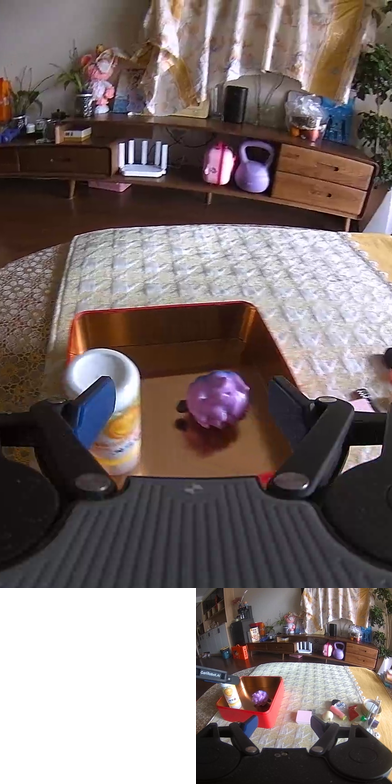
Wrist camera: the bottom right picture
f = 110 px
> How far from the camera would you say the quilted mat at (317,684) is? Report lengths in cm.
Roughly 46.0 cm.
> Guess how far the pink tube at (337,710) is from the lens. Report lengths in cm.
Roughly 31.3 cm.
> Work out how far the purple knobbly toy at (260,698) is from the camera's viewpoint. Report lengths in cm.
Roughly 32.5 cm.
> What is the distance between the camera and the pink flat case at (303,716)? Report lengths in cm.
Roughly 30.6 cm.
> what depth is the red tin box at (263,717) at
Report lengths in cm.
Roughly 26.0 cm.
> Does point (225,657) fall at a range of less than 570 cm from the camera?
Yep.
